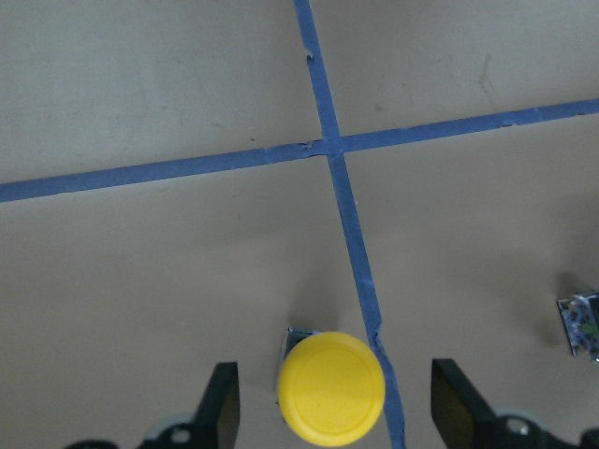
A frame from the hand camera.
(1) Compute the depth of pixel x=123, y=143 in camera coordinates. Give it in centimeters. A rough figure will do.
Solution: 24 cm
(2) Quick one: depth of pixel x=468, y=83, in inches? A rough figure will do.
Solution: 11 in
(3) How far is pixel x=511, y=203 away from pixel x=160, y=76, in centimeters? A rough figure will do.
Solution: 22 cm
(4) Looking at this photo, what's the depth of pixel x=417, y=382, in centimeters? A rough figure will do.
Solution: 23 cm
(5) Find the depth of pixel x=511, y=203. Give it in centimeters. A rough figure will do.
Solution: 26 cm
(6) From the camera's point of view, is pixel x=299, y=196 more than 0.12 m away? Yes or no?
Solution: yes
